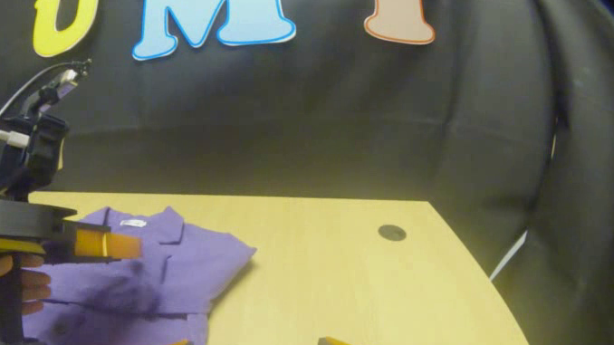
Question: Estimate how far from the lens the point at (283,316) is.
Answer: Around 11.8 inches.

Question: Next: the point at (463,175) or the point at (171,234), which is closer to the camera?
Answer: The point at (171,234).

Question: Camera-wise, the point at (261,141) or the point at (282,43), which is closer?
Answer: The point at (282,43).

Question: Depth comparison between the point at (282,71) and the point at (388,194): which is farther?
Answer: The point at (388,194).

